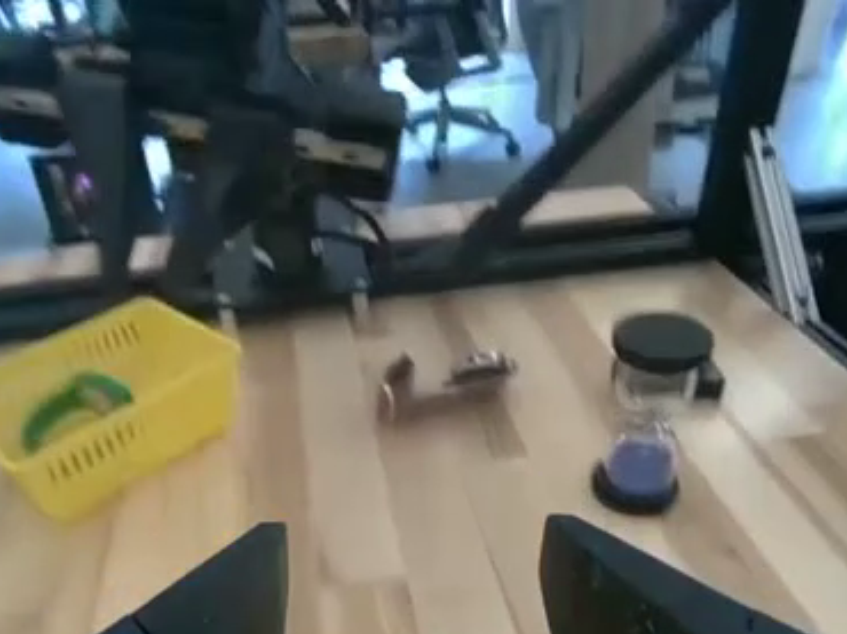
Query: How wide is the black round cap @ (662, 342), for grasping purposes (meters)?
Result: 0.045 m
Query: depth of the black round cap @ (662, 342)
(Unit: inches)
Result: 13.7 in
